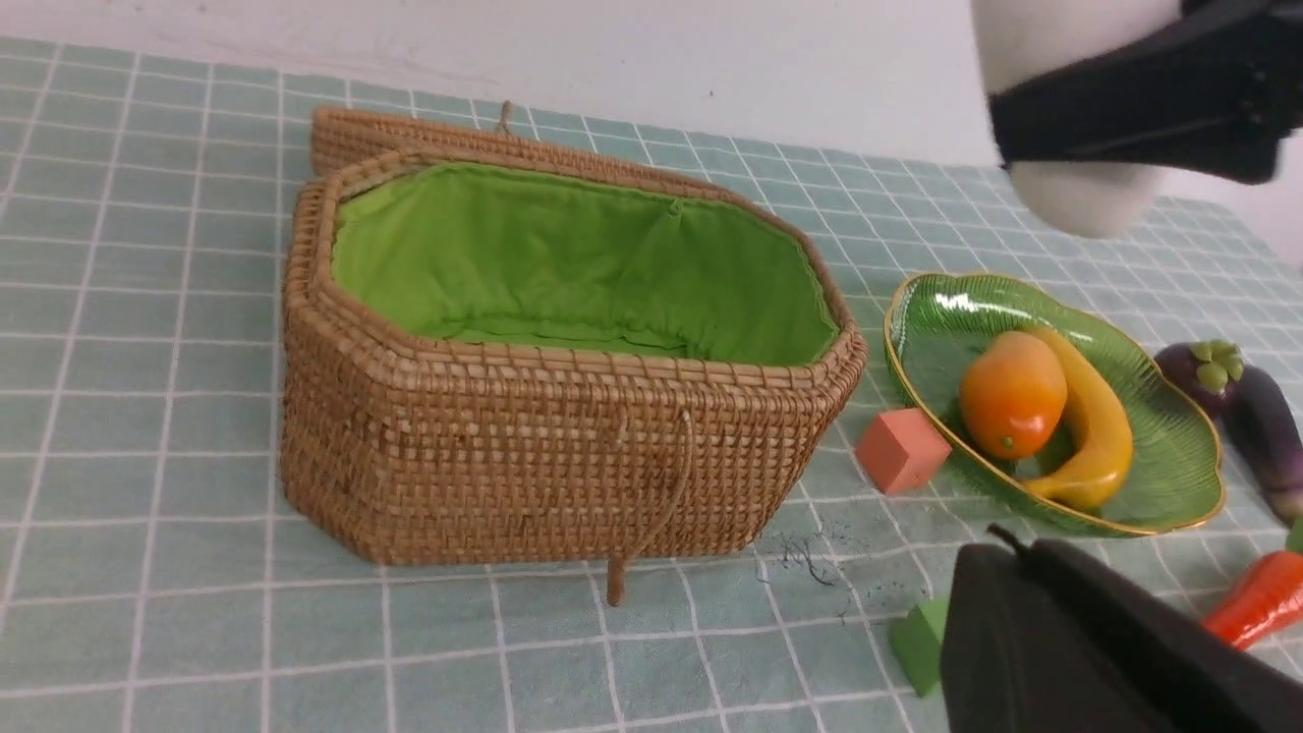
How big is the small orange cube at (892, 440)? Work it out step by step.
True size ≈ 5.2 cm
Opposite edges: (874, 418), (926, 482)
Size in pixels = sqrt((926 - 874)^2 + (482 - 418)^2) = 82 px
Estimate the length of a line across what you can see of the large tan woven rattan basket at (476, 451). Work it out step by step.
True size ≈ 24.2 cm
Opposite edges: (283, 320), (833, 418)
Size in pixels = sqrt((833 - 283)^2 + (418 - 320)^2) = 559 px
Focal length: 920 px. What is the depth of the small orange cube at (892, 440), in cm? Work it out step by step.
Distance = focal length * true size / size in pixels = 920 * 5.2 / 82 = 58.3 cm
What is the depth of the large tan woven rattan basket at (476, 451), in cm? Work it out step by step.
Distance = focal length * true size / size in pixels = 920 * 24.2 / 559 = 39.8 cm
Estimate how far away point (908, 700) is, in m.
0.469
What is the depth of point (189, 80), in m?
0.695
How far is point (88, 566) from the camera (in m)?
0.393
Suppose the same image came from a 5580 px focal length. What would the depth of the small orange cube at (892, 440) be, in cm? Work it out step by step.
Distance = focal length * true size / size in pixels = 5580 * 5.2 / 82 = 353.9 cm
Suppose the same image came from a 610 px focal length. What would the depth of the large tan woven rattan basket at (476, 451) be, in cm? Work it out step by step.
Distance = focal length * true size / size in pixels = 610 * 24.2 / 559 = 26.4 cm
